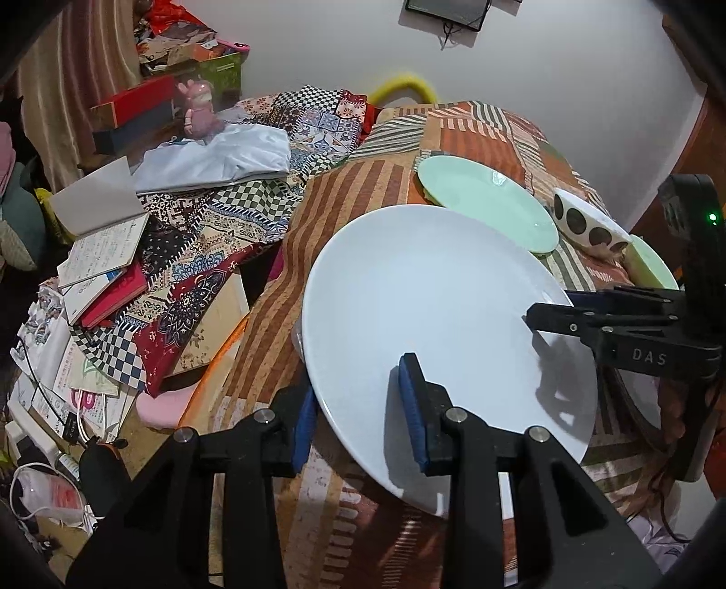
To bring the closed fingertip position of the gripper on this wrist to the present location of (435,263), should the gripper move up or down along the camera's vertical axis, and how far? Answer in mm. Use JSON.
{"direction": "up", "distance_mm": 53}

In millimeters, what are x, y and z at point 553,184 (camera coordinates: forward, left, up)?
(453, -397, 227)

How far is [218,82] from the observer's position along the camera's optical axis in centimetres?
95.9

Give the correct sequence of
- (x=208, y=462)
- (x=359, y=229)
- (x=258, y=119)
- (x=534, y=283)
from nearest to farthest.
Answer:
(x=208, y=462) < (x=359, y=229) < (x=534, y=283) < (x=258, y=119)

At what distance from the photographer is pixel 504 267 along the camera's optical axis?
184mm

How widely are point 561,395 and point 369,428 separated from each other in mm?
126

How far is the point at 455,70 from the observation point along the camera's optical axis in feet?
3.598

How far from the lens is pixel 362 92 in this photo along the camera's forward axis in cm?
128.7

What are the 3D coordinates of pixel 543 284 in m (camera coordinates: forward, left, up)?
(0.179, -0.136, 0.006)

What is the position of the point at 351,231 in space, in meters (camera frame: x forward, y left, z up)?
(0.150, 0.006, 0.034)

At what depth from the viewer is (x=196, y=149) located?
539 mm

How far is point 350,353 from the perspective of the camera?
11.7 centimetres

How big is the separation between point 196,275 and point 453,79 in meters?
1.599

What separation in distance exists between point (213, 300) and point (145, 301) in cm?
12.1

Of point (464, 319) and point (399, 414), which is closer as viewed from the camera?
point (399, 414)

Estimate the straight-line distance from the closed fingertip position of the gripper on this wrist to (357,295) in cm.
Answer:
3.4

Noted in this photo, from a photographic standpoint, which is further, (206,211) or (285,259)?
(206,211)

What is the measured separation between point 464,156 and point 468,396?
1.276 feet

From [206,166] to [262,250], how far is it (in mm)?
332

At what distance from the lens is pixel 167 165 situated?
18.66 inches

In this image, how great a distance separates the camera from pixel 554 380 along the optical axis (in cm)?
14.0

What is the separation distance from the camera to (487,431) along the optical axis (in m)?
0.067

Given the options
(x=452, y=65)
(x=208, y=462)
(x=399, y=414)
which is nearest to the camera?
(x=208, y=462)

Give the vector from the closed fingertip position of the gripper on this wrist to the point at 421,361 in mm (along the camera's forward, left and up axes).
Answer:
(3, -29, 1)

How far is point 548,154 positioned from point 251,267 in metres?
0.741

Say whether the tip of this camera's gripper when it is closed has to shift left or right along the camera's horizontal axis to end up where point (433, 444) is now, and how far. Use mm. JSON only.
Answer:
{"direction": "right", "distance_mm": 20}

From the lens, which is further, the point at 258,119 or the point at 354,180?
the point at 258,119
